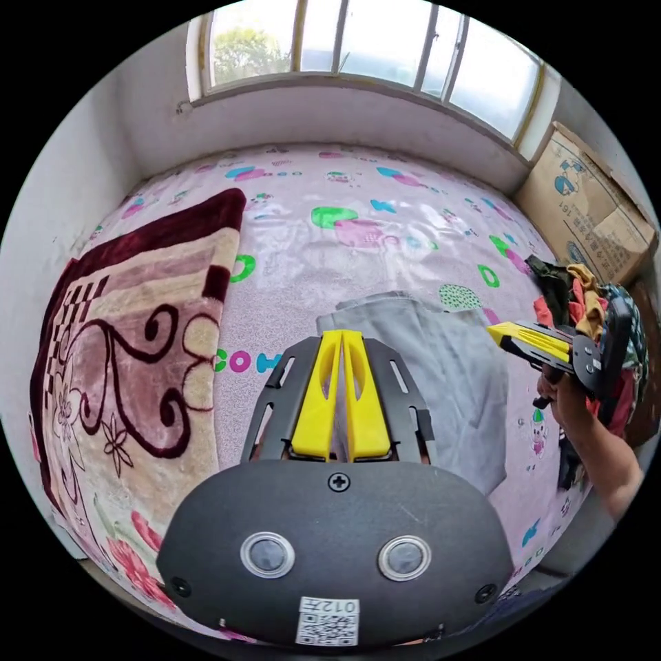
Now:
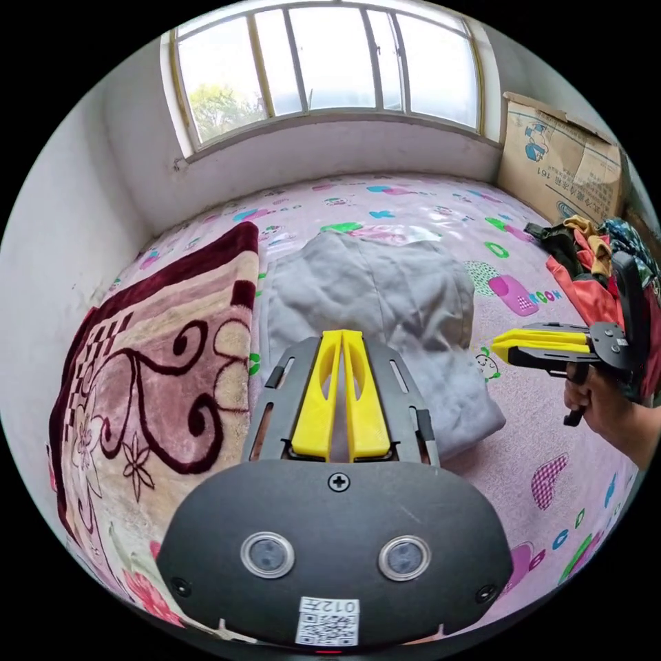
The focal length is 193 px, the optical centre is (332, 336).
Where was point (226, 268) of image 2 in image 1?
[204, 243]
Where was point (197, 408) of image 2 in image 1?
[168, 401]
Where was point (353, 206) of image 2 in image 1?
[355, 187]
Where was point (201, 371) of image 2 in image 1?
[170, 364]
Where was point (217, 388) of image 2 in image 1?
[185, 386]
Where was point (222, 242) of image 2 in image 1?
[206, 207]
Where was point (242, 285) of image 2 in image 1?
[216, 272]
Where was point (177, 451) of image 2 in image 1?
[152, 437]
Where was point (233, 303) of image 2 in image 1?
[204, 294]
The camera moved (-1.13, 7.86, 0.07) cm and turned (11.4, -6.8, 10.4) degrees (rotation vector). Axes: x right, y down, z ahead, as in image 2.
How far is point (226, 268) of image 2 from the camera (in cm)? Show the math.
Match in image 1: (204, 243)
Lens distortion: too large to triangulate
Estimated depth ≈ 38.4 cm
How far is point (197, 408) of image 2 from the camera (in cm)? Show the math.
Match in image 1: (168, 401)
Lens distortion: too large to triangulate
Estimated depth ≈ 20.6 cm
